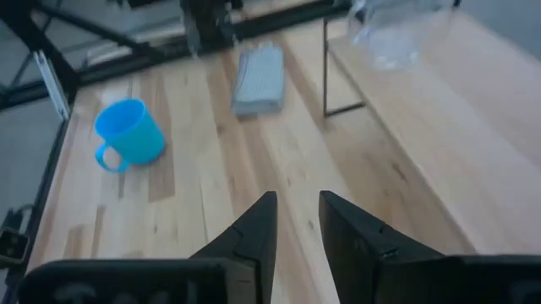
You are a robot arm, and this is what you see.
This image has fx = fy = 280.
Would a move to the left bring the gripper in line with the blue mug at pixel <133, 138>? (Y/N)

Y.

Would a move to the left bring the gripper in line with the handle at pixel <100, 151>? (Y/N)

Y.

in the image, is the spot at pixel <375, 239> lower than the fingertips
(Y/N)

Y.

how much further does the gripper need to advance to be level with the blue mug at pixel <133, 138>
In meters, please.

I'd say 0.325m.

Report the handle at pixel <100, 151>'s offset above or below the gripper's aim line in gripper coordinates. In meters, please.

It's 0.092m down.

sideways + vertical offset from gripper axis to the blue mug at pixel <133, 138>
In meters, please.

You'd move 0.233m to the left and 0.077m down.

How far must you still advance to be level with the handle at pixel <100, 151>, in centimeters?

I'd say 30.6cm.

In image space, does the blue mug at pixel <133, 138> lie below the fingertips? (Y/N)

N.

